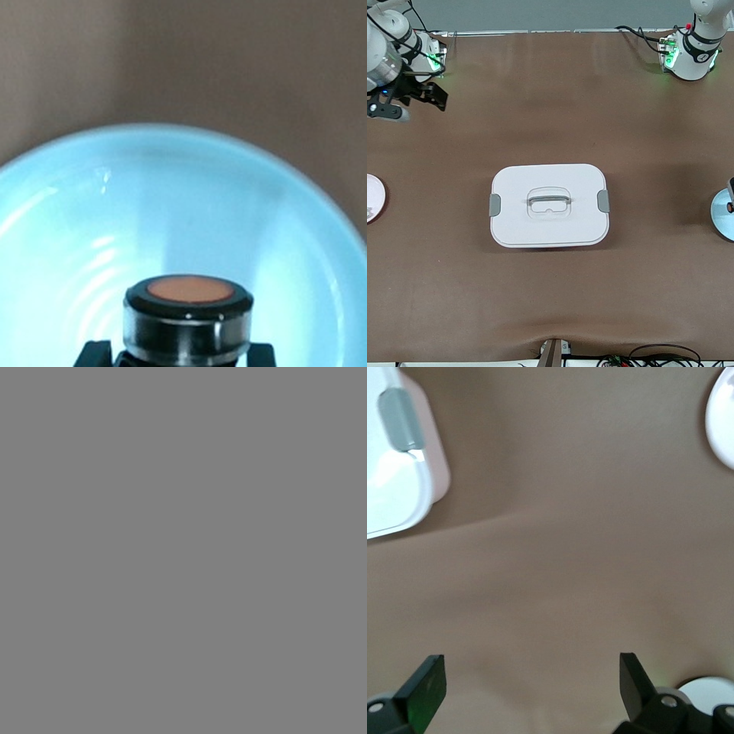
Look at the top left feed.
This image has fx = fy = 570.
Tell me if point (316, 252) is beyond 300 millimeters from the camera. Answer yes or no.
no
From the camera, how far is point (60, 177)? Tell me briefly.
Approximately 208 millimeters.
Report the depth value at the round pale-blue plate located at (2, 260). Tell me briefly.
216 millimeters from the camera.
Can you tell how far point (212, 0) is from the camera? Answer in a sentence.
Point (212, 0) sits about 209 millimeters away.
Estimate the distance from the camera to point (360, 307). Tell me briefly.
Somewhere near 217 millimeters.
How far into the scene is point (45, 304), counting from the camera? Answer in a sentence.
It's about 221 millimeters away.
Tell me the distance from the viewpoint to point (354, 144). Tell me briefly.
About 219 millimeters from the camera.
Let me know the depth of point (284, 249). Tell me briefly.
About 217 millimeters from the camera.
